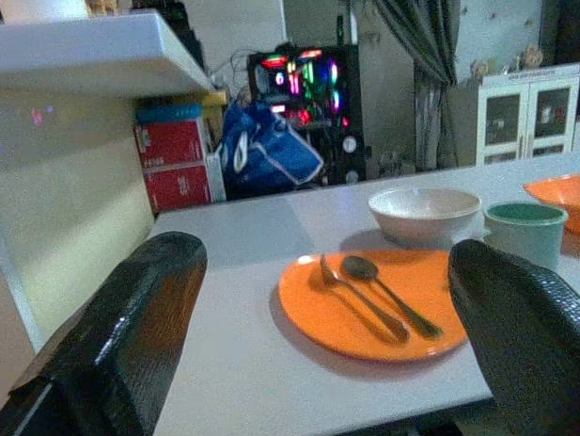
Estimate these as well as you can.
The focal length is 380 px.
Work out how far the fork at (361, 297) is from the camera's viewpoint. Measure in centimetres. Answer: Roughly 42cm from the viewpoint.
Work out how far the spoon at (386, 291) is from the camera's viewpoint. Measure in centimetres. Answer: Roughly 42cm from the viewpoint.
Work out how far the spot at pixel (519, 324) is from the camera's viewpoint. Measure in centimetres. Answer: Roughly 7cm from the viewpoint.
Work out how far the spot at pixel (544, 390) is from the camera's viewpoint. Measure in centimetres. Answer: Roughly 6cm from the viewpoint.
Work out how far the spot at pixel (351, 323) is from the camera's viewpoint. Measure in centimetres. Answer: Roughly 39cm from the viewpoint.
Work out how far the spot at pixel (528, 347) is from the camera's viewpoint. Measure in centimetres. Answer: Roughly 7cm from the viewpoint.
